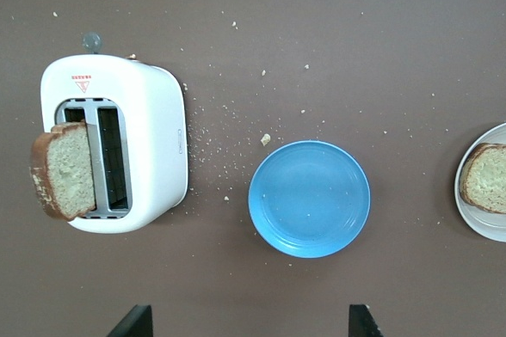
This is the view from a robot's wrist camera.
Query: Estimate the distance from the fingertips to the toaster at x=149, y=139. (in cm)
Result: 30.9 cm.
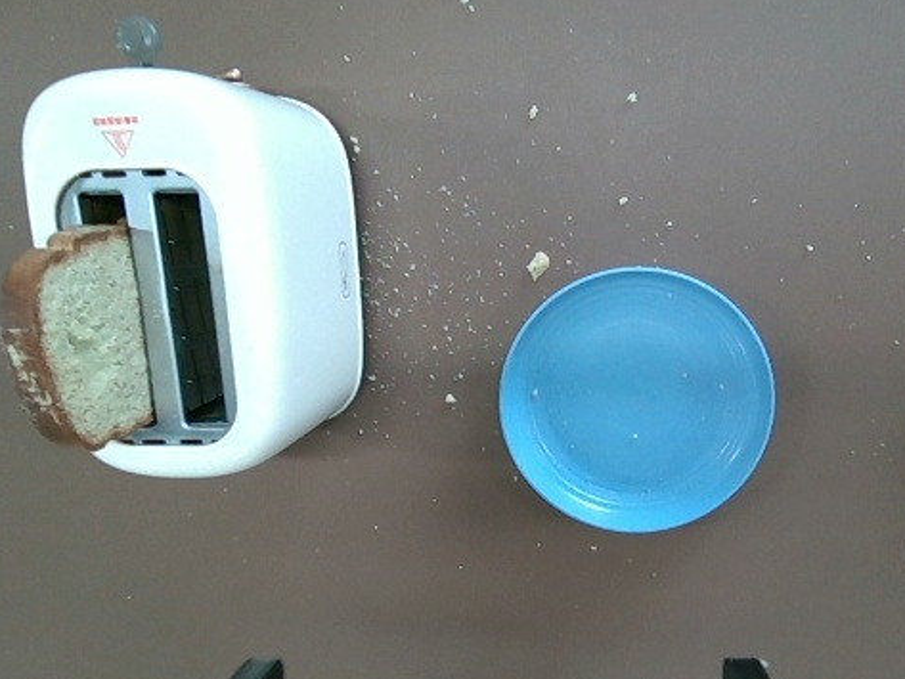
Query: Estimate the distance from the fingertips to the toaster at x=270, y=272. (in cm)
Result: 30.5 cm.
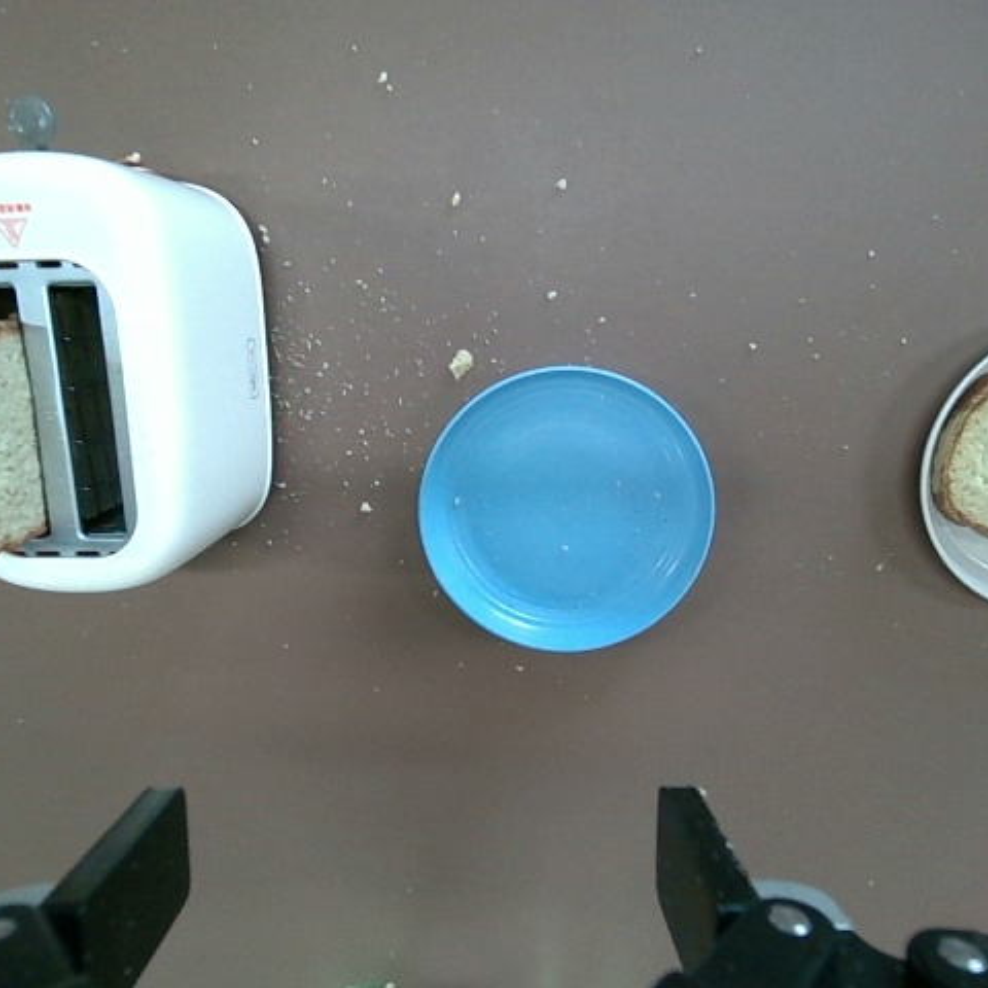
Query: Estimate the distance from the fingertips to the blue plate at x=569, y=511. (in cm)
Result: 40.2 cm.
